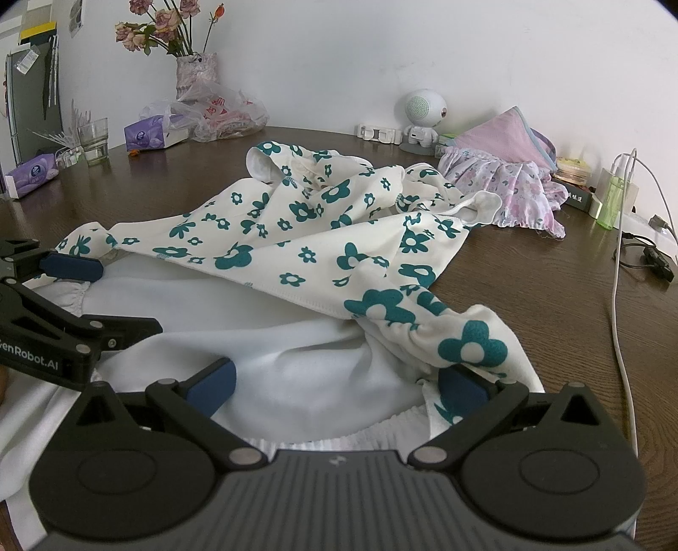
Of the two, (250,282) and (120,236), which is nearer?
(250,282)

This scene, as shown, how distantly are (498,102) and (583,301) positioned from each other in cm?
47.2

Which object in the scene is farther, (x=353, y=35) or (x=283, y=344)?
(x=353, y=35)

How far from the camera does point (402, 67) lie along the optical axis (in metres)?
0.545

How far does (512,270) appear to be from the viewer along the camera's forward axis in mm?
264

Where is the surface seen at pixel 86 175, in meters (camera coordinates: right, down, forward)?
(-0.556, -0.247, 0.475)

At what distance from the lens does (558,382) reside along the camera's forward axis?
167 mm

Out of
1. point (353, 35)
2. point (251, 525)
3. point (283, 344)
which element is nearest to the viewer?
point (251, 525)

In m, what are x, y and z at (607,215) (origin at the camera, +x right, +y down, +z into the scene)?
(0.451, -0.130, 0.393)

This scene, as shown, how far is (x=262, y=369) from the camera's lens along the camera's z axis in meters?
0.154

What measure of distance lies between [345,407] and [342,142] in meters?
0.585

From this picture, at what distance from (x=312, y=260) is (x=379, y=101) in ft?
1.911

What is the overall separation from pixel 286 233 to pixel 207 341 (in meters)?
0.146

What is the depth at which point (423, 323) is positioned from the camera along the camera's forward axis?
0.139m

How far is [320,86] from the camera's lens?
25.50 inches

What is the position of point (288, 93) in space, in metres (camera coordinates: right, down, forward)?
(-0.145, -0.507, 0.691)

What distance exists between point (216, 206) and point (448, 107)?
1.734 feet

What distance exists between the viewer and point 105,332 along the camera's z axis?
12.5 cm

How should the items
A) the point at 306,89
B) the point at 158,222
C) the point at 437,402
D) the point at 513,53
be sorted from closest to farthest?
the point at 437,402 → the point at 158,222 → the point at 513,53 → the point at 306,89

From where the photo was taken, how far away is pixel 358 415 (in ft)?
0.466

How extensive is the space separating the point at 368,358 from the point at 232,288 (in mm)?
98

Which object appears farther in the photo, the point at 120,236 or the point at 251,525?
the point at 120,236

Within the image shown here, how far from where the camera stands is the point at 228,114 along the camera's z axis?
24.84 inches
